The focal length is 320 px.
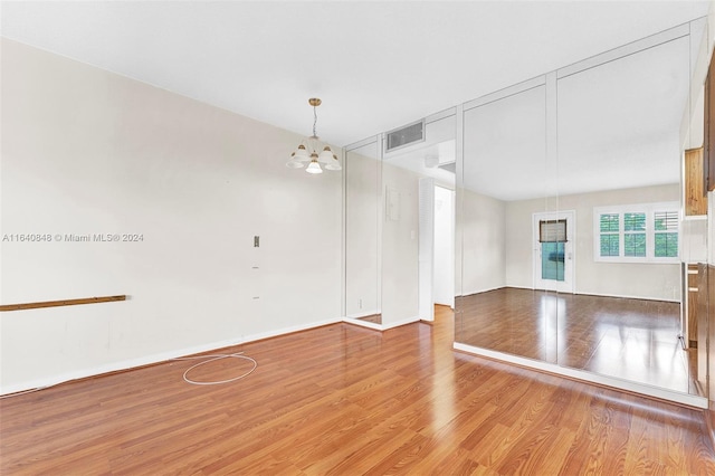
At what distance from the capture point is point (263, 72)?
298 centimetres

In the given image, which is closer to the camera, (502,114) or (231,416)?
(231,416)

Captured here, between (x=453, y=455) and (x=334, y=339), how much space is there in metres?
2.48

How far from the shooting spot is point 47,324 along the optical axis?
2641 mm

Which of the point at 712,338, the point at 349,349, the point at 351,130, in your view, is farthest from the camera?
the point at 351,130

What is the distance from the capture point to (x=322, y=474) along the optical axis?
5.43ft

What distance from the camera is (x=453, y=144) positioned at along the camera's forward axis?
421 cm

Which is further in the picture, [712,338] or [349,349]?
[349,349]

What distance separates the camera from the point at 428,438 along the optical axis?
1.96 m

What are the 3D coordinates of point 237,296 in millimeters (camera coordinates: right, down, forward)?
(-1444, 705, 3803)

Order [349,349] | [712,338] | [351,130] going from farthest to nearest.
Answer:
[351,130]
[349,349]
[712,338]

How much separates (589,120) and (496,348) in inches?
93.0

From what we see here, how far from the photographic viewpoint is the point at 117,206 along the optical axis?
2.99m

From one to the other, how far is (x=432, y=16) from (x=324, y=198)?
2.94 meters

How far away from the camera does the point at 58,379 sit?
8.77 feet

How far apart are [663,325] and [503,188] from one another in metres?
1.76

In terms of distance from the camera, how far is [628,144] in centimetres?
259

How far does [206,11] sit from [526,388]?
3.82 m

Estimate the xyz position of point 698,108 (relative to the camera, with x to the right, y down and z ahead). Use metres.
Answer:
(2.39, -0.90, 2.21)

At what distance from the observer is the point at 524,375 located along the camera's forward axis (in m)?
2.91

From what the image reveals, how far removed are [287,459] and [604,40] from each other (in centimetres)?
376

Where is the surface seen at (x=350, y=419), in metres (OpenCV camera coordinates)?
(-0.05, 1.26, 2.19)

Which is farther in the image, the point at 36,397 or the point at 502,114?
the point at 502,114
